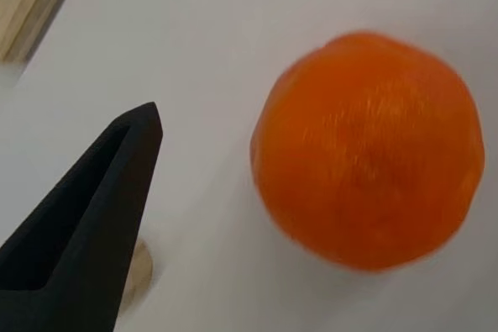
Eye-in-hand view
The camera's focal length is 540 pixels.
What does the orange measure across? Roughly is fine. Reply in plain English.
The physical width of the orange comes out to 7 centimetres.
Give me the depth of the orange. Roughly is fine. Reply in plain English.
The distance between the lens and the orange is 14 centimetres.
